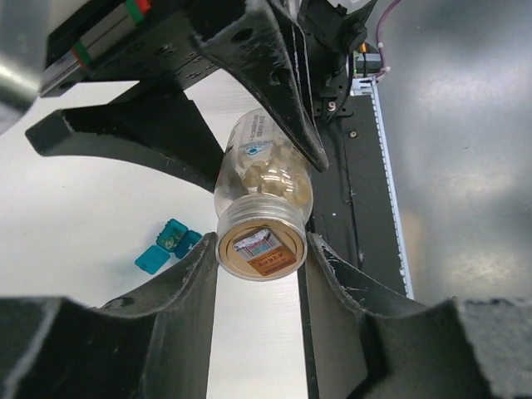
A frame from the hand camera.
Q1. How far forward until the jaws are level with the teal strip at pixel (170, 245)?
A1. 14.4cm

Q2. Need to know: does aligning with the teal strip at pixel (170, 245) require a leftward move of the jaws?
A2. yes

